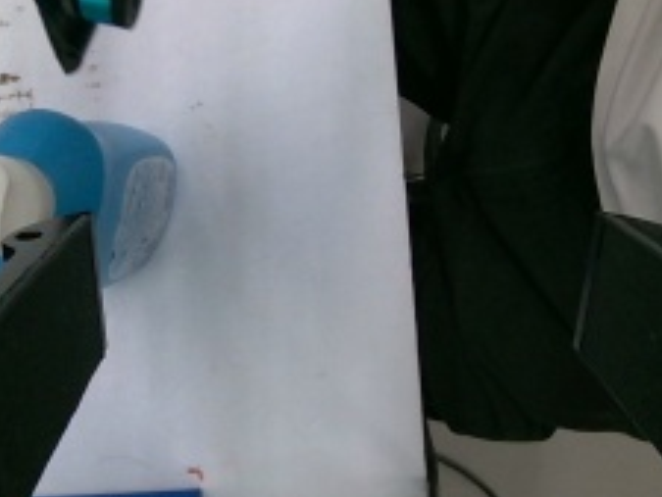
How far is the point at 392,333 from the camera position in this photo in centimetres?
40.8

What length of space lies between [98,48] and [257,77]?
9.9 cm

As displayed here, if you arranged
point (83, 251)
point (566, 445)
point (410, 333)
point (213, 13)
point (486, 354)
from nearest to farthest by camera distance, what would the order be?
1. point (83, 251)
2. point (213, 13)
3. point (410, 333)
4. point (486, 354)
5. point (566, 445)

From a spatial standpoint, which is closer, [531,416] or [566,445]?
[531,416]

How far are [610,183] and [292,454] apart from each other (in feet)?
0.845

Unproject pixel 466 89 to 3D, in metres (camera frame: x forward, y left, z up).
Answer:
(0.430, -0.089, 0.106)

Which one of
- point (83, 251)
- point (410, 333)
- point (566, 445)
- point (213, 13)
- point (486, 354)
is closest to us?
point (83, 251)

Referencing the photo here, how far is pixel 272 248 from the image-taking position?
397mm

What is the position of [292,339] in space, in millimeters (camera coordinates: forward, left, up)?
(404, 25, -57)

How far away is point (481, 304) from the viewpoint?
0.444 meters

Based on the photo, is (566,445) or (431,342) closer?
(431,342)

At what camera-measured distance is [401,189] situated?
0.400m

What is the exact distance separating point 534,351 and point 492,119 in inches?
6.16

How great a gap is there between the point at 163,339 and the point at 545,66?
0.293 meters

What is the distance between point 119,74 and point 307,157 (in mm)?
126

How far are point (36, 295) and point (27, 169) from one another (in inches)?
5.34

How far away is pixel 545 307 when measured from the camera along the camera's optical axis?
0.431 m

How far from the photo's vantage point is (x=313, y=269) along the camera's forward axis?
1.313 ft

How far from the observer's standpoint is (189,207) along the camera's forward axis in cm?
39.2

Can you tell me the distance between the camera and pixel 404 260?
1.325ft

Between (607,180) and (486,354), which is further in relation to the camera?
(486,354)

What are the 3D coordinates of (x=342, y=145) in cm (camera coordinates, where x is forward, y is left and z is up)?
(39.4, -0.7, 6.4)

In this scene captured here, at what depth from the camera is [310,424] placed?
0.409m
